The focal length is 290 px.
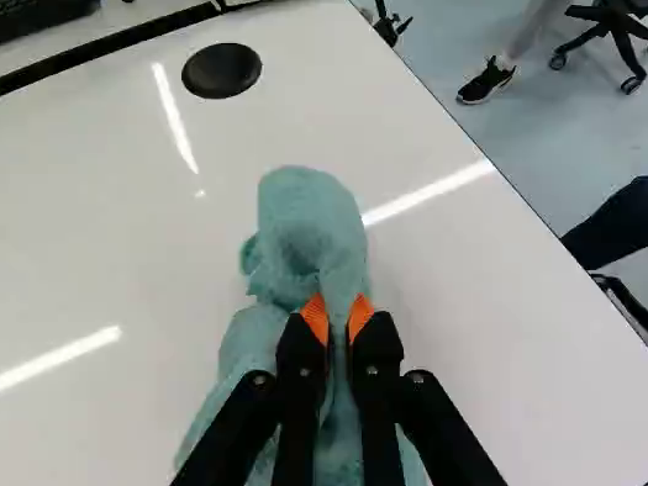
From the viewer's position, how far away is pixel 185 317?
9.17 inches

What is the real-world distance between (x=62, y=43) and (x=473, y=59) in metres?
1.650

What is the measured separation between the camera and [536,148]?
1.224 metres

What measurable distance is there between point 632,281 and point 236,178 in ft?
4.502

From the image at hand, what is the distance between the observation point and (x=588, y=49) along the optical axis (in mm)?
1446

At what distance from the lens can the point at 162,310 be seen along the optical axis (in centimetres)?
23.6

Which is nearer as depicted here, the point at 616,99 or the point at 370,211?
the point at 370,211

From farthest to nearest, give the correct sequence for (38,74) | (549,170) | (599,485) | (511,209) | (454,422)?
1. (549,170)
2. (38,74)
3. (511,209)
4. (599,485)
5. (454,422)

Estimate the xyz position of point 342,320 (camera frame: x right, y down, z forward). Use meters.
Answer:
(0.009, 0.038, 0.144)

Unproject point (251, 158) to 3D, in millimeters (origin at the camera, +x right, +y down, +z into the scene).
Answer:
(-71, -82, 294)

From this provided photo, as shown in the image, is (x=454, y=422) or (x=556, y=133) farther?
(x=556, y=133)

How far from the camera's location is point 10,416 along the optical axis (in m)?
0.208

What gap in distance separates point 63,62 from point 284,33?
268 millimetres

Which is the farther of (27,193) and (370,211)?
(27,193)

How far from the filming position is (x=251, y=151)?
0.298 m

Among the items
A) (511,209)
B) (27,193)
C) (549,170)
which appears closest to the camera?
(511,209)

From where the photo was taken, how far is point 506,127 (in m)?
1.276

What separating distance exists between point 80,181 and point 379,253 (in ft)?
0.958

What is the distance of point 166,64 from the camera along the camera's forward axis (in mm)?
355

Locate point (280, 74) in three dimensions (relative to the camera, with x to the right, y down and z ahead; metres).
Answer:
(-0.048, -0.189, 0.339)

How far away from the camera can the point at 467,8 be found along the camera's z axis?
5.299 feet

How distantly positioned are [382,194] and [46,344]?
298mm

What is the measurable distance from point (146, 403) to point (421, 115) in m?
0.349
